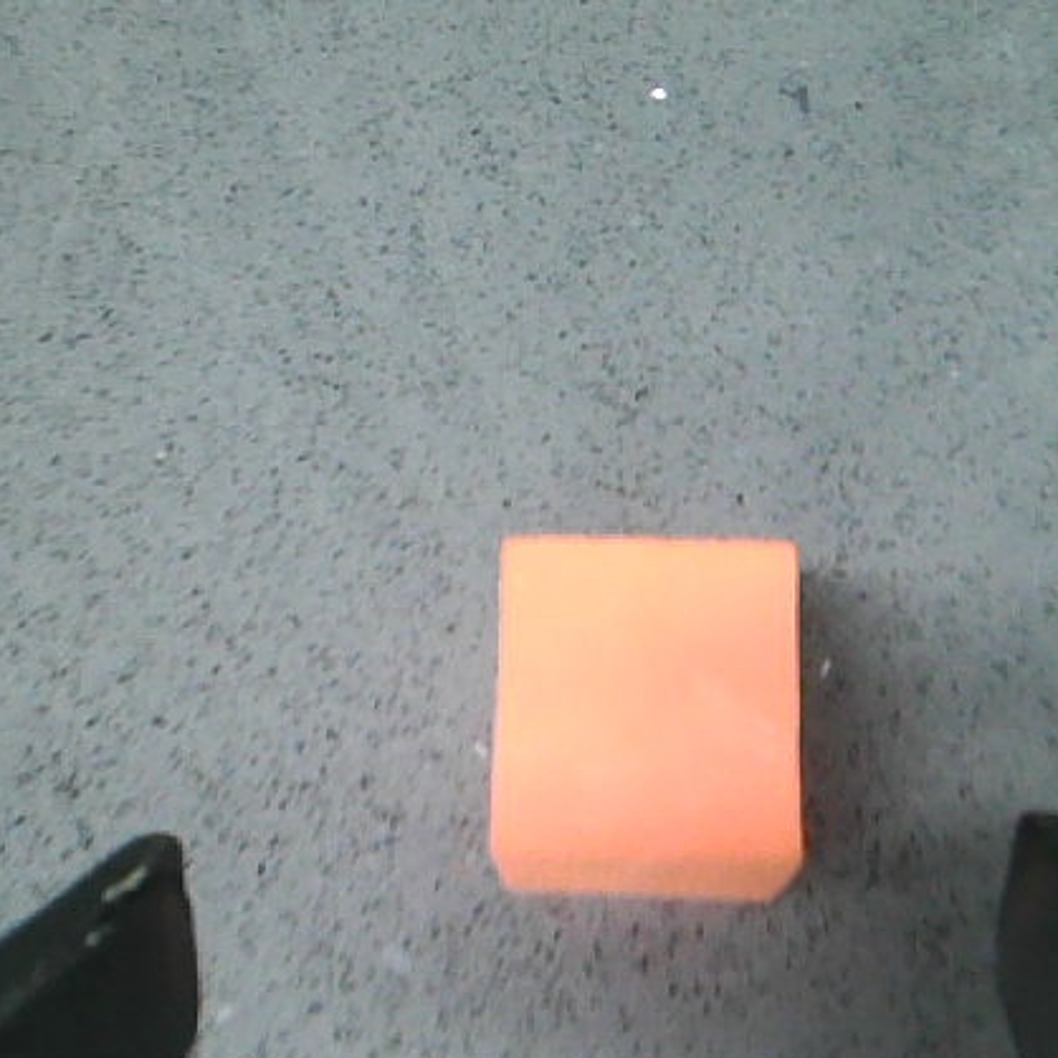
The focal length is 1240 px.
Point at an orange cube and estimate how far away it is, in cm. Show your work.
Pixel: (644, 778)
Endpoints: (498, 715), (799, 721)
Span in pixels = √((799 - 498)² + (721 - 715)²) = 301 px
True span ≈ 5.7 cm
Depth = focal length × true span / span in pixels = 1240 × 5.7 / 301 = 23.5 cm
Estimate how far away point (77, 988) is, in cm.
8.9
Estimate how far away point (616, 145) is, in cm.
36.2
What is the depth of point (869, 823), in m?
0.289
